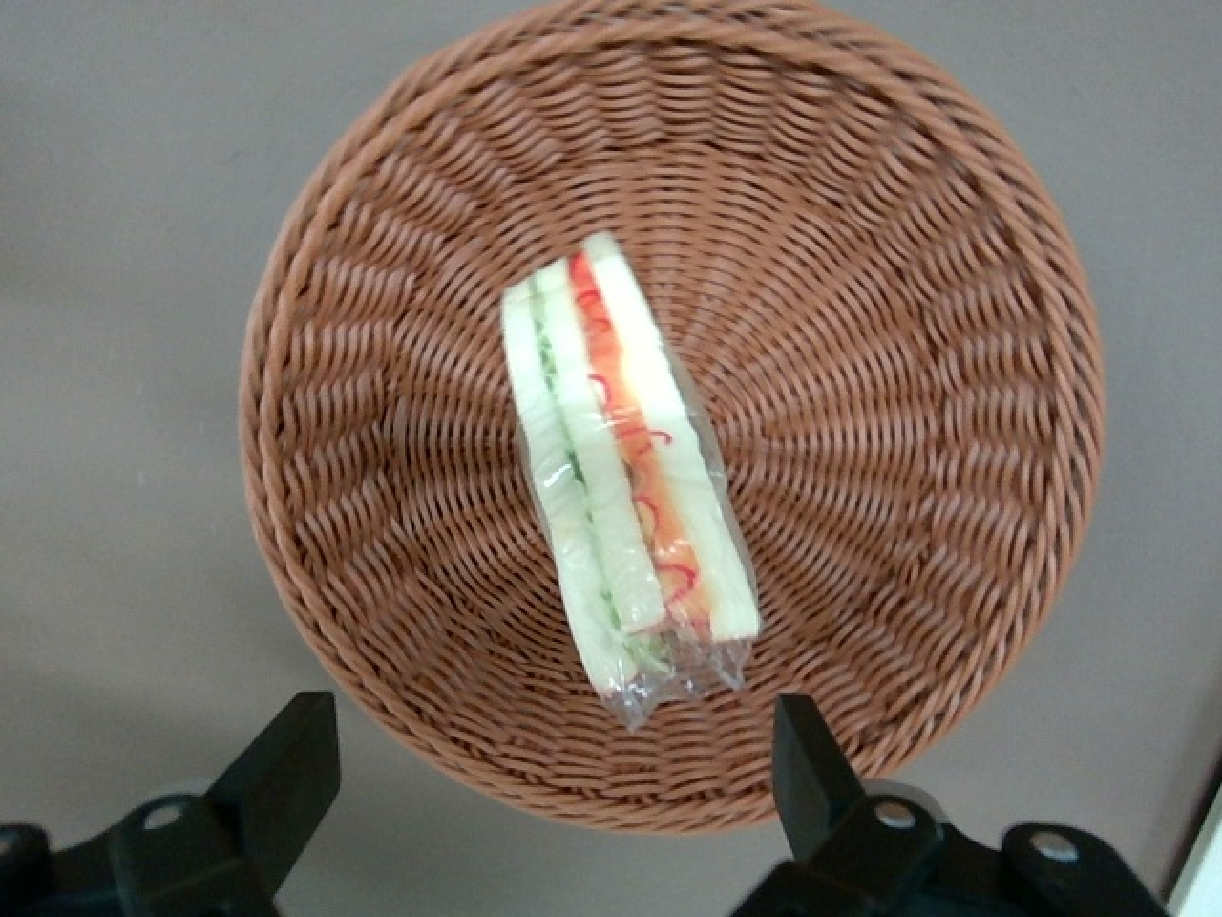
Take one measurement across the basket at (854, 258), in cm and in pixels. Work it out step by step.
Physical size ~ 28.6 cm
Opposite edges: (241, 416), (1100, 416)
Size in the image = 1100 - 241 = 859 px
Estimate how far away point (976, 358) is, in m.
0.27
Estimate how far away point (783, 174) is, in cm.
27.1
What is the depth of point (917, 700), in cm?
27.5
